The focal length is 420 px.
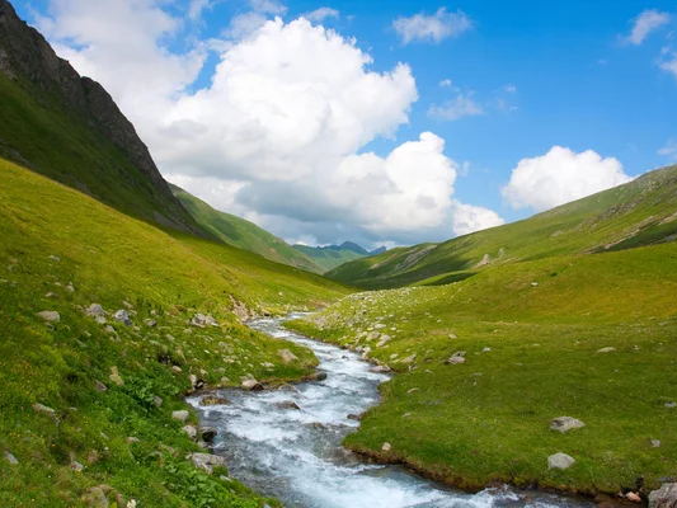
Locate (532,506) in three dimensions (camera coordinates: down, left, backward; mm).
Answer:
(10396, -8001, -17623)

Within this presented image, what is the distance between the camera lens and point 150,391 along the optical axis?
22.5 m

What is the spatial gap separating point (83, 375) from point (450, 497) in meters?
17.3

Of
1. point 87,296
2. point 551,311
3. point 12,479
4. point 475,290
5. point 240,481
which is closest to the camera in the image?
point 12,479

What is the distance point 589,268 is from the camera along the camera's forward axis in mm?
56820

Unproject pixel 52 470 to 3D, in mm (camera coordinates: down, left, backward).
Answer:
(6259, 8251, -12079)

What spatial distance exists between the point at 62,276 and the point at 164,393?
1362 centimetres

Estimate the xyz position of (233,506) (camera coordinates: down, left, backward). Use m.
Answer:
(8.89, 3.72, -14.87)

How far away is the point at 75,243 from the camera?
139 ft

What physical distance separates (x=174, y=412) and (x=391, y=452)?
1147 centimetres

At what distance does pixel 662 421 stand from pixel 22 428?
27.9 m

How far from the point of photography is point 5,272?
24895 mm

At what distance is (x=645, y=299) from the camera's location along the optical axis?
47232mm

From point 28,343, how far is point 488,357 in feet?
101

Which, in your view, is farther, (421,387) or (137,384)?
(421,387)

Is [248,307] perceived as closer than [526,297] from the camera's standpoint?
No

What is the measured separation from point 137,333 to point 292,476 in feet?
51.7

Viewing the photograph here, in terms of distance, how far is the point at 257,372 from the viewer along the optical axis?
32565 mm

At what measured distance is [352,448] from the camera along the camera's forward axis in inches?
891

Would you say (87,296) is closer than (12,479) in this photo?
No

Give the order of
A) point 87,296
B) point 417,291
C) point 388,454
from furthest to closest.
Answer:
point 417,291 → point 87,296 → point 388,454

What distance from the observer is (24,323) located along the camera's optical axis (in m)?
20.0

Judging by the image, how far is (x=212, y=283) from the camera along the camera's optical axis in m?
61.8
